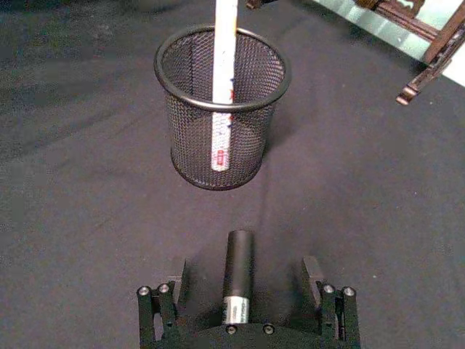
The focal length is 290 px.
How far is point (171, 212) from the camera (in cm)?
22.5
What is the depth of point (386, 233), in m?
0.232
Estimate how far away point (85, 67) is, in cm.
31.4
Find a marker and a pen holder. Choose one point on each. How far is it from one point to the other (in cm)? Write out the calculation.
Marker: pixel (224, 59), depth: about 20.1 cm
Pen holder: pixel (189, 139), depth: about 19.8 cm
Gap across the image: about 6.1 cm
Depth gap = 20.1 - 19.8 = 0.3 cm
Total distance = sqrt(gap across the image^2 + depth gap^2) = sqrt(6.1^2 + 0.3^2) = 6.1 cm
